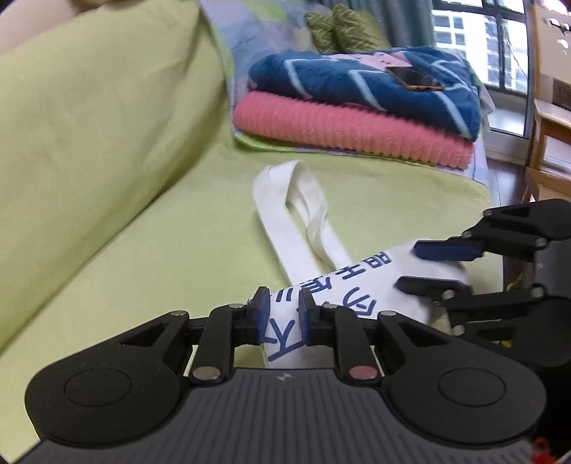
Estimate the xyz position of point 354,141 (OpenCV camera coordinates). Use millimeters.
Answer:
(118, -162, 442)

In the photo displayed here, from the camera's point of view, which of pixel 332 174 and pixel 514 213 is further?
pixel 332 174

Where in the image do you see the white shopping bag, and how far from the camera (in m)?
(357, 278), 0.199 m

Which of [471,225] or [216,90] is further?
[216,90]

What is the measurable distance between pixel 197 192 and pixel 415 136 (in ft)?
1.265

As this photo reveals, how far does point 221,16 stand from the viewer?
0.428m

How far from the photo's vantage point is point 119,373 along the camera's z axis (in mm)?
53

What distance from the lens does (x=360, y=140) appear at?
1.422 feet

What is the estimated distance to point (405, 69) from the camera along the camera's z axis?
42.3 centimetres

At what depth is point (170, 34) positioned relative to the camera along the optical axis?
1.221 feet

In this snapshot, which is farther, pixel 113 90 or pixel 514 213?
pixel 113 90

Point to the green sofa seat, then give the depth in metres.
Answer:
(178,250), 0.333 metres

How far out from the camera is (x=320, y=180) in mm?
422

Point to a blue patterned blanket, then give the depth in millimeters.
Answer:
(357,82), 401 millimeters

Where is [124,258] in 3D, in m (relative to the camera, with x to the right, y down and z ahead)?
(-0.245, 0.038, 0.346)

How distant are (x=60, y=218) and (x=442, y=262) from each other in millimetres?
495

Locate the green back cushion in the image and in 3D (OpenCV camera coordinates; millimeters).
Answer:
[89,107], at (-317, -202, 305)

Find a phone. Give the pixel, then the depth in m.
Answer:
(414, 79), 0.375 m

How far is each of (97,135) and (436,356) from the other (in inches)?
18.90

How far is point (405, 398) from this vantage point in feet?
0.160

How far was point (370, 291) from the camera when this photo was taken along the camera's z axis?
188 mm

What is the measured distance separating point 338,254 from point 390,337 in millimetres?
190

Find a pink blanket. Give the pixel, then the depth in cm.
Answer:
(343, 129), 43.8 cm
